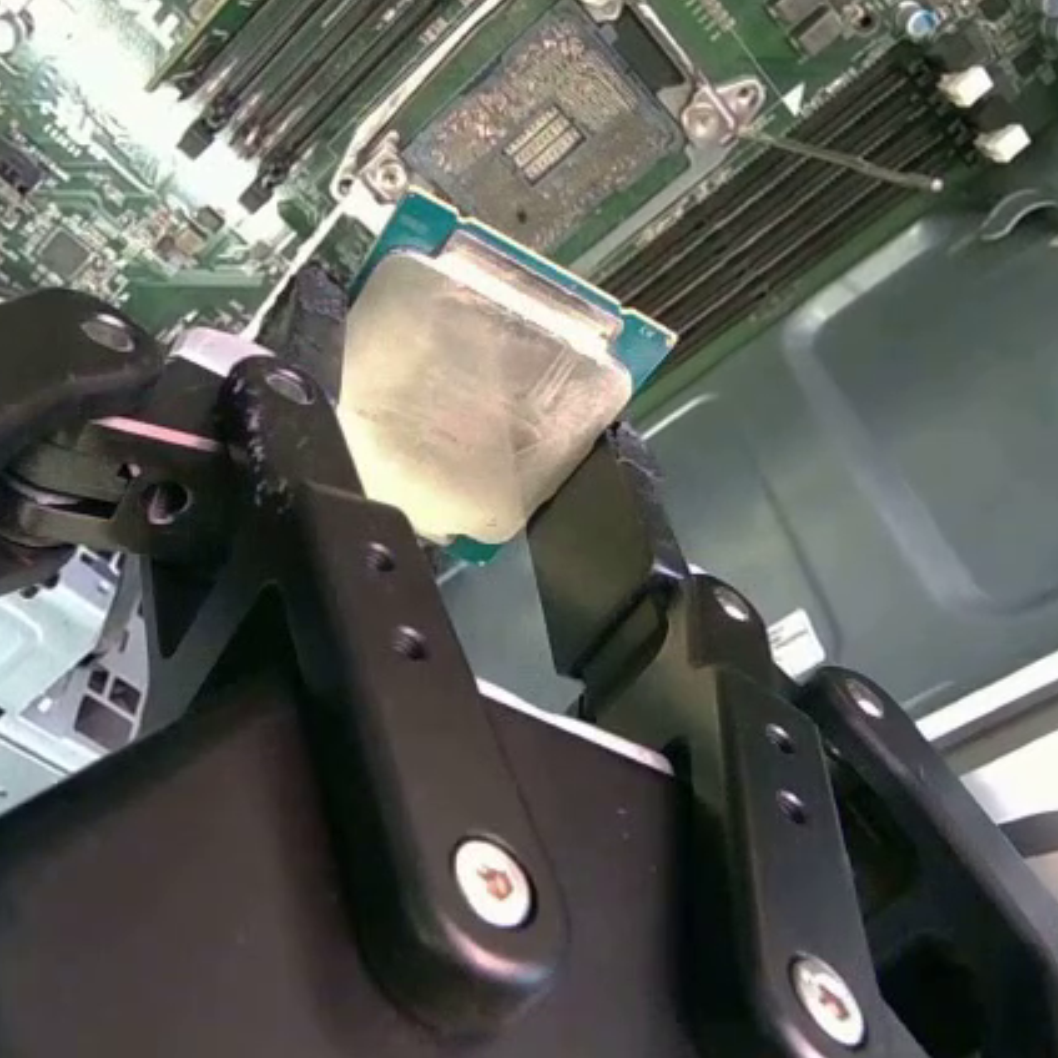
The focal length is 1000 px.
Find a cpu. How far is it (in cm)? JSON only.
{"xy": [485, 395], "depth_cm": 14.3}
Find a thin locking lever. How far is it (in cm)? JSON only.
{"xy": [847, 163], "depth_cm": 26.7}
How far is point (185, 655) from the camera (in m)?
0.10
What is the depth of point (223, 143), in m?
0.27
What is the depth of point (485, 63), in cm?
25.4
